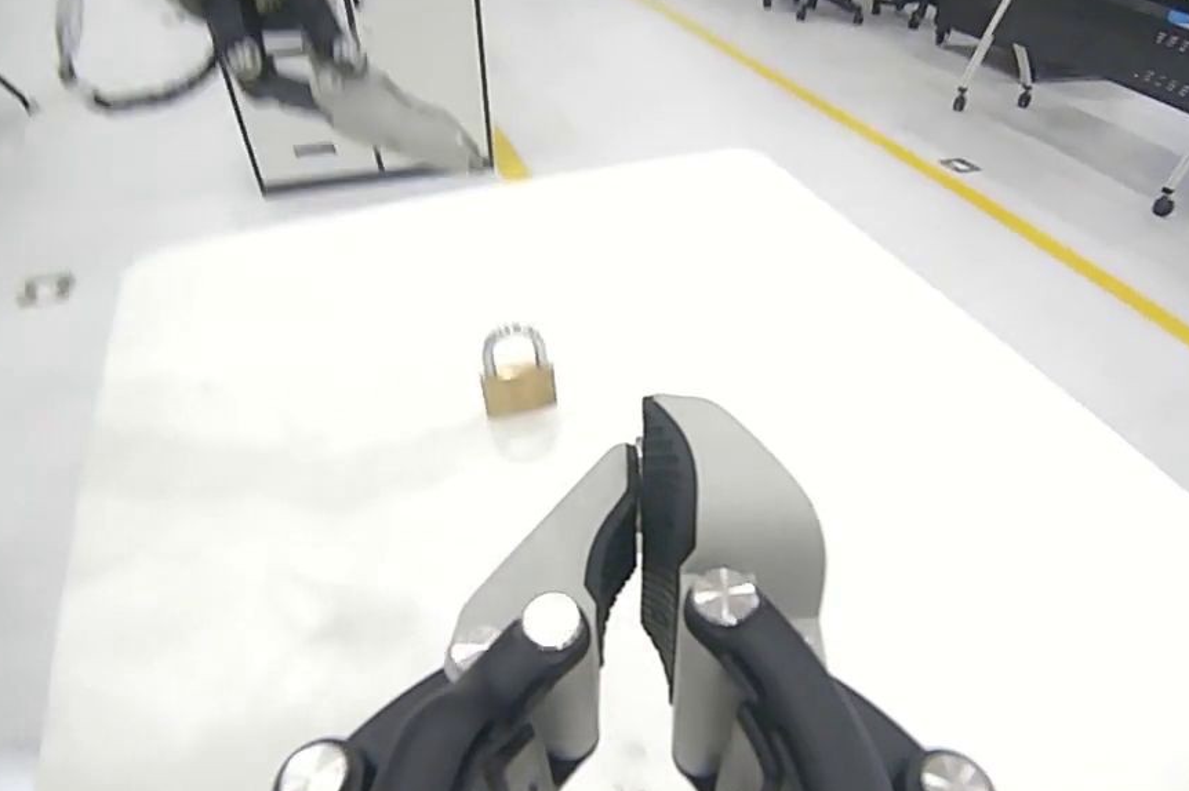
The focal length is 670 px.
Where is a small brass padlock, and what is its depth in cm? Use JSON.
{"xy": [517, 374], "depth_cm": 39.6}
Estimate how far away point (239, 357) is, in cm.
46.0
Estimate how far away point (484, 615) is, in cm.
8.5
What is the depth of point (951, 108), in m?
2.970
